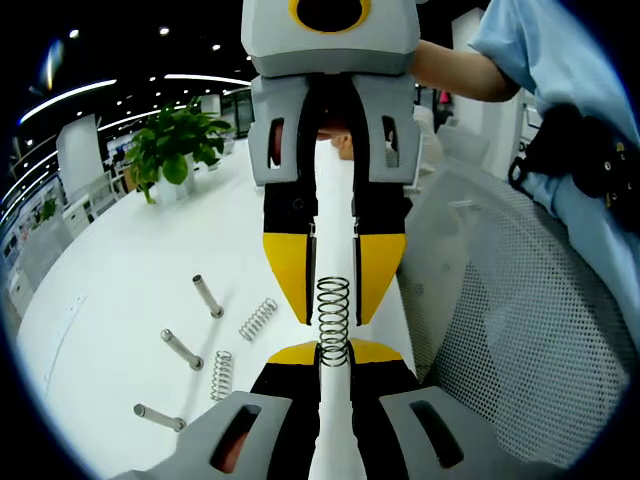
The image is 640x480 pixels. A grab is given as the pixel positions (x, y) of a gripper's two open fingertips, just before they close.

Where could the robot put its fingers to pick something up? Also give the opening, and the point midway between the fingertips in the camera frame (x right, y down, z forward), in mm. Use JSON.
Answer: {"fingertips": [[236, 344], [278, 296]], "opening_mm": 78, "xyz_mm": [-77, 83, 213]}

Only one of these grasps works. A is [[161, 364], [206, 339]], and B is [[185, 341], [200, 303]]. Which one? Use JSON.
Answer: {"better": "A", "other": "finger_hits_object"}

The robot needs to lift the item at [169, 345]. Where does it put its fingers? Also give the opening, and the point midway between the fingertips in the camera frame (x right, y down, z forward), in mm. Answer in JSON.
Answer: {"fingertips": [[162, 353], [204, 348]], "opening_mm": 52, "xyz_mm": [-138, 102, 145]}

